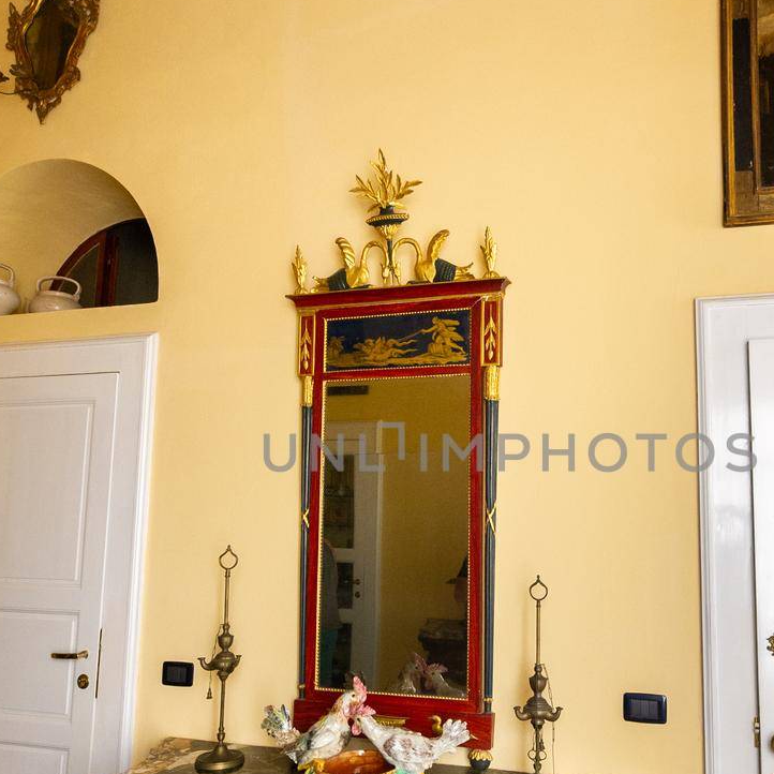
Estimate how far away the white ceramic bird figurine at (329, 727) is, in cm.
229.5
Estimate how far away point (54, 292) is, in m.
3.511
